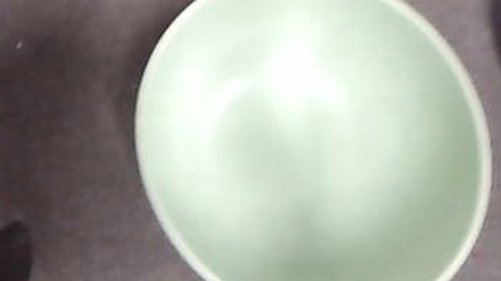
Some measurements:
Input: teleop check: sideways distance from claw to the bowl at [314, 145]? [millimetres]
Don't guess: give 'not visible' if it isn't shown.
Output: 17 mm to the right.
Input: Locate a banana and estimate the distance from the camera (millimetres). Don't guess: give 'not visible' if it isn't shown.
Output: not visible
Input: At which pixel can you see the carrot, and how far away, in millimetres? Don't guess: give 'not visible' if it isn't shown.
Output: not visible
